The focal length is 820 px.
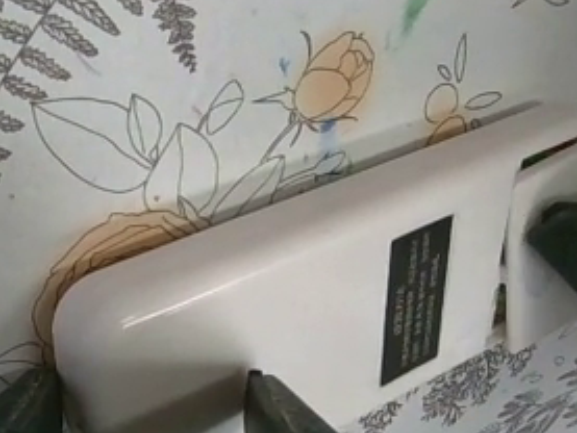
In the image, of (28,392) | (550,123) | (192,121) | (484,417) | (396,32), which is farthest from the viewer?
(484,417)

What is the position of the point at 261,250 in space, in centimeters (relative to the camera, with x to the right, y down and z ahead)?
(-0.5, 0.6, 14.3)

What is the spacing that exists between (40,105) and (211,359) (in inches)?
2.07

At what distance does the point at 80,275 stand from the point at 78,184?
0.017 m

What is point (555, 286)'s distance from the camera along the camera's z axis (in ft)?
0.670

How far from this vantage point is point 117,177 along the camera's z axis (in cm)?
13.6

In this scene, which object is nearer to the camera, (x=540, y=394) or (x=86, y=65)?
(x=86, y=65)

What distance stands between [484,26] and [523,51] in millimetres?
16

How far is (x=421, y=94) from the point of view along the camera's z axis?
176mm

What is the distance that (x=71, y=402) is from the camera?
13.5cm

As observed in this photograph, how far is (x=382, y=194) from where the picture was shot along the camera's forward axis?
15.9cm

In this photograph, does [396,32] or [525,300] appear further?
[525,300]

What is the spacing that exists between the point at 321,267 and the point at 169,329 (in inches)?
1.26

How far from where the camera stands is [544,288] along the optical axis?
0.662 ft

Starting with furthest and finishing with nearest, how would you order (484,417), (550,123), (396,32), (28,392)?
(484,417)
(550,123)
(396,32)
(28,392)

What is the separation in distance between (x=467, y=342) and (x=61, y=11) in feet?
0.393

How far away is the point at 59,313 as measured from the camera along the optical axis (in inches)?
5.20

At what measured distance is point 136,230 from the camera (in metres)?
0.143

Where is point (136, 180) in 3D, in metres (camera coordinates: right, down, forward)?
(-0.026, -0.006, 0.139)

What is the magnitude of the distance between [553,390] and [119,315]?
186 millimetres

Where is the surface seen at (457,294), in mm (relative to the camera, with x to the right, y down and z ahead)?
(35, 17, 181)

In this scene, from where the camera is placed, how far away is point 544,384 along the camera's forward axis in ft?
0.878

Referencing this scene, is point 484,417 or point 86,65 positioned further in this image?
point 484,417
